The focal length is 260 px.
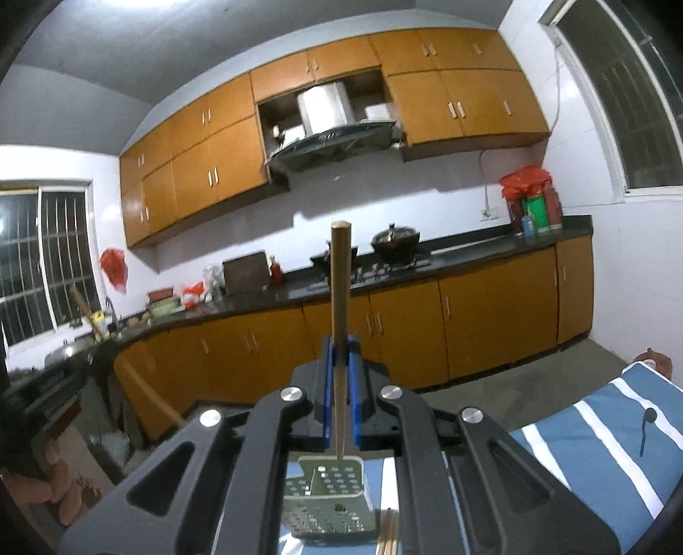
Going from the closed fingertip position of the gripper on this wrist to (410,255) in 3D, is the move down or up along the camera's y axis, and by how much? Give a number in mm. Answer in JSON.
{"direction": "up", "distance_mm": 177}

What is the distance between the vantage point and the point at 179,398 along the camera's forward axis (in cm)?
153.9

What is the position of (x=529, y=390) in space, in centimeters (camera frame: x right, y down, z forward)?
(104.4, 62.0, 107.0)

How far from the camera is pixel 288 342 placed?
1472 mm

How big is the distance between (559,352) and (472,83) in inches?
74.11

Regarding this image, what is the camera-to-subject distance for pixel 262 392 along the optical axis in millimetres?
1576

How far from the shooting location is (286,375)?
1.520 metres

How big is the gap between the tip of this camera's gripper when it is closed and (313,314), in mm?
1305

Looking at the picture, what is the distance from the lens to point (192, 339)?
159.4 cm

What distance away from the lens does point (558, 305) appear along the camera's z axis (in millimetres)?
1185

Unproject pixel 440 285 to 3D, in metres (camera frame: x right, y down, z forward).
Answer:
(0.519, 0.038, 1.291)

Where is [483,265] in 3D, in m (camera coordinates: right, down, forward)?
(0.758, -0.069, 1.234)

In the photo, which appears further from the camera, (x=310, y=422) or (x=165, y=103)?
(x=165, y=103)

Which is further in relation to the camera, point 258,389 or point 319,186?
point 319,186

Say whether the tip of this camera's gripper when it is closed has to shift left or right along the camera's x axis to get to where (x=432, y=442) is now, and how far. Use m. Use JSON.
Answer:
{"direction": "right", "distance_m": 0.022}

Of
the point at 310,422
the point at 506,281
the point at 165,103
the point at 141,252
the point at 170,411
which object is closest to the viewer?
the point at 310,422

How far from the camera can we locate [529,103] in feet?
3.773

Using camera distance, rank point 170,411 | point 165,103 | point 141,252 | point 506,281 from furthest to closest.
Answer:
1. point 141,252
2. point 165,103
3. point 170,411
4. point 506,281

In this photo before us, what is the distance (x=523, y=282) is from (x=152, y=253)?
3.093m

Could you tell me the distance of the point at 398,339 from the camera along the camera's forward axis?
1376 mm

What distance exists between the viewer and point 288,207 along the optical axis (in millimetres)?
1916

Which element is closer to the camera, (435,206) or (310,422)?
(310,422)

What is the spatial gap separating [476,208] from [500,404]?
133.5cm

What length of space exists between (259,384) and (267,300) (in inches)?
22.62

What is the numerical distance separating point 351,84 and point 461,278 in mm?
1482

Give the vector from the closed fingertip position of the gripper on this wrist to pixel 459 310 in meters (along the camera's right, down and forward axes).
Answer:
(0.639, 0.133, 1.167)

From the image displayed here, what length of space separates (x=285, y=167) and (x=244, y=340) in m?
1.172
